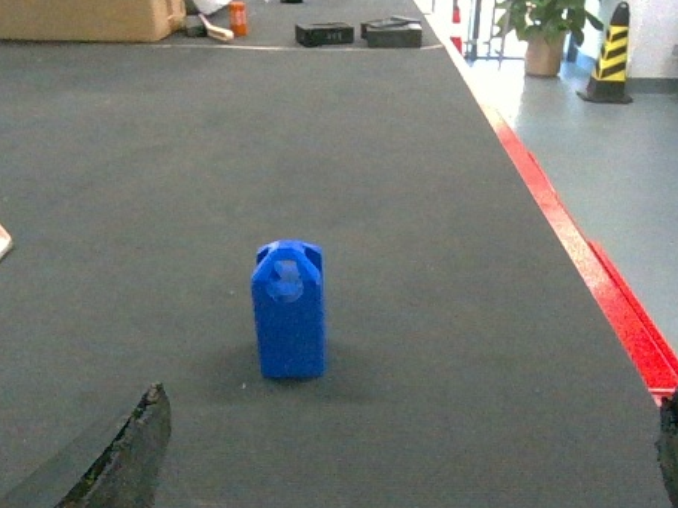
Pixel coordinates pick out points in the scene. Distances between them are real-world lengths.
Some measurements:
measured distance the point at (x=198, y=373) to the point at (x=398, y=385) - 14 centimeters
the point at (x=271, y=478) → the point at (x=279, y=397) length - 7 centimeters
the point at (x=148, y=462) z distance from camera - 9 centimeters
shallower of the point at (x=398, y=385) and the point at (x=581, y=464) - The point at (x=581, y=464)
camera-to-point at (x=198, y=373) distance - 42 centimeters
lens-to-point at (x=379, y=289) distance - 51 centimeters
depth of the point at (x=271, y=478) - 34 centimeters
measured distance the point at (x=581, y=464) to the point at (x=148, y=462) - 32 centimeters
